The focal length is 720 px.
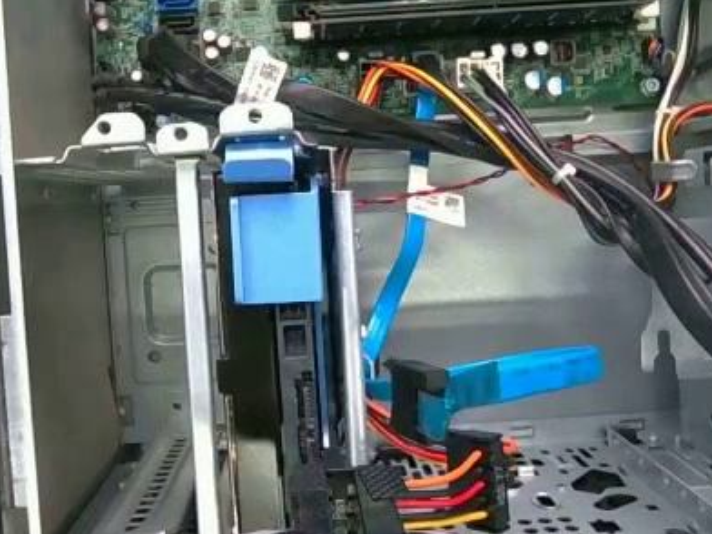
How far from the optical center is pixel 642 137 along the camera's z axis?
0.321 m

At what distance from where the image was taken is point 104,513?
24.0 cm

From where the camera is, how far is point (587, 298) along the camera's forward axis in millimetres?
340

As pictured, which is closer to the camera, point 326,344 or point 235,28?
point 326,344

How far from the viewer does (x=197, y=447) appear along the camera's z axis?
0.177m

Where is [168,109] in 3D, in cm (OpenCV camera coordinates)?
(-6.8, -5.7, 25.3)

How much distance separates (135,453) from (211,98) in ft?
0.549

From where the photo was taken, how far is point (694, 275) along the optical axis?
22.7cm

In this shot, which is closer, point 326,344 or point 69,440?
point 326,344

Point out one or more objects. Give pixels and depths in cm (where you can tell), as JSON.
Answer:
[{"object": "loose orange-red-yellow wire plug", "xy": [435, 478]}, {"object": "flat blue wire", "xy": [502, 373]}, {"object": "grey cage walls", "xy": [144, 315], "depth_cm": 32.1}]

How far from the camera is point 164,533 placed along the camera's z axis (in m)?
0.219

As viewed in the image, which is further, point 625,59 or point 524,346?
point 524,346

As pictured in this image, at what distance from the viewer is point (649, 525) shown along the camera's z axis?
10.07 inches

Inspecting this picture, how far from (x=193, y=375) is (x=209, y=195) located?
4.4 centimetres

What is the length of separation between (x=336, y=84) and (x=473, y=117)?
7.2cm

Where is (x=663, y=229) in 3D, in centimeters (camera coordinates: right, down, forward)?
(10.0, -1.2, 24.3)

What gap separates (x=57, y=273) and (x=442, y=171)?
0.152 metres

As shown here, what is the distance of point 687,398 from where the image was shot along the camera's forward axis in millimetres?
327
